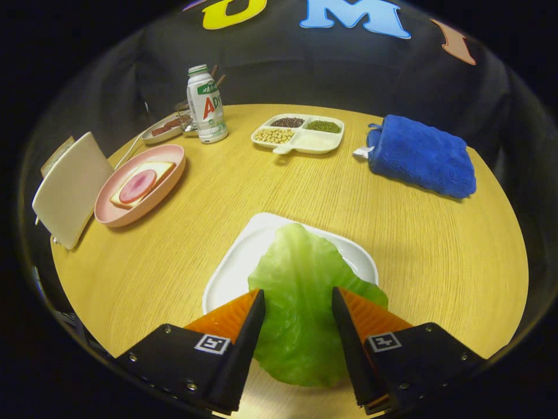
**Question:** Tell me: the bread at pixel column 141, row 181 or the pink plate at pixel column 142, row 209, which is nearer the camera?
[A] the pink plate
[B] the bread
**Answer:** [A]

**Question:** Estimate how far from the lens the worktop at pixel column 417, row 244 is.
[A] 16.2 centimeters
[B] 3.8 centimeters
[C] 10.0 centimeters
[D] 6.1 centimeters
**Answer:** [A]

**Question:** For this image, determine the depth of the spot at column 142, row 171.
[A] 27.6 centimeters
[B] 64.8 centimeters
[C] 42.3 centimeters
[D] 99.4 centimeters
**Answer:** [A]

